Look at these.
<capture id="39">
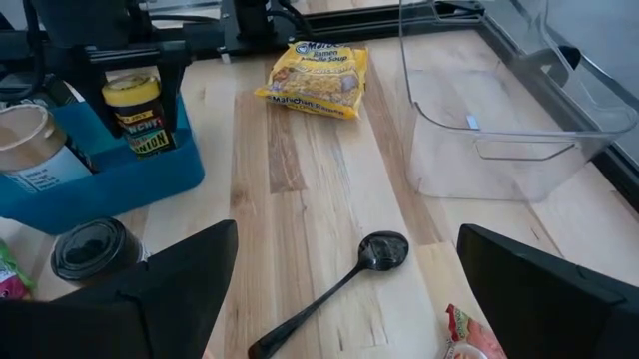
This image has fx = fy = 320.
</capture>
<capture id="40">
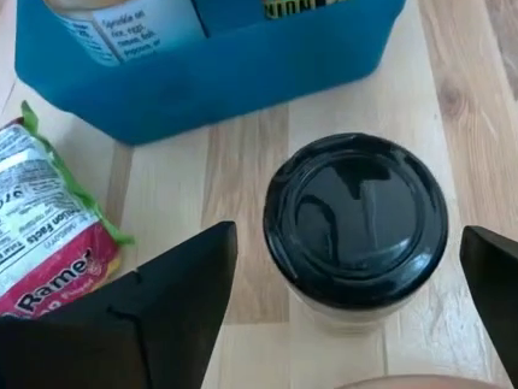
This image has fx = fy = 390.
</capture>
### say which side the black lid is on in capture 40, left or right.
right

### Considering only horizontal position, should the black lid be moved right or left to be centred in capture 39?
right

